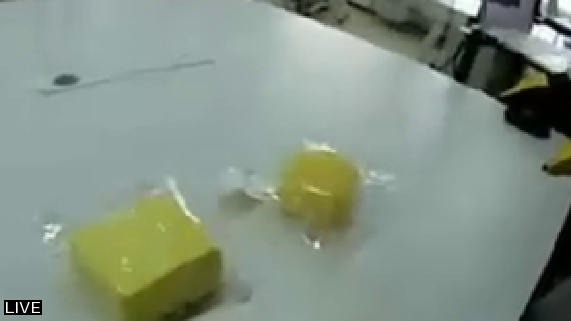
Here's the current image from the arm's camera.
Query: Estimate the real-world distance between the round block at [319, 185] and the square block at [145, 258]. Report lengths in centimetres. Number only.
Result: 17.0
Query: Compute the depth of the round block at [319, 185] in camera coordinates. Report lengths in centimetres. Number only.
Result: 38.0
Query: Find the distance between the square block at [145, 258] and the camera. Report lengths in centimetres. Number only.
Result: 27.0
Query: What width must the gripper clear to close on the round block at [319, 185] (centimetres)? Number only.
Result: 7.9
